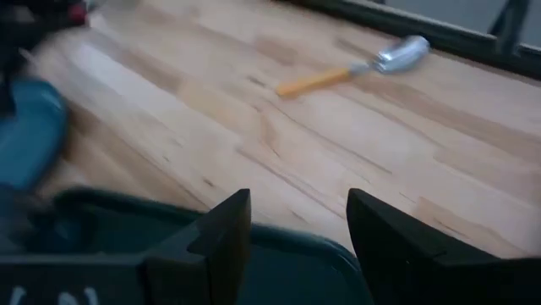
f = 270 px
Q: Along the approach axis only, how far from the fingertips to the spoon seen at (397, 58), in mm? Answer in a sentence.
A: Measured along the approach axis, the fingertips are short of the spoon seen at (397, 58) by 262 mm.
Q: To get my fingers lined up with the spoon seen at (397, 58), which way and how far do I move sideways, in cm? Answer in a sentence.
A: The left-right offset of the spoon seen at (397, 58) with respect to the end effector is 14.4 cm right.
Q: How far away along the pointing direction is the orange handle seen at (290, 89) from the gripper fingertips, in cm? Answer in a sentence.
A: In the pointing direction, the distance still to close between the jaws and the orange handle seen at (290, 89) is 28.3 cm.
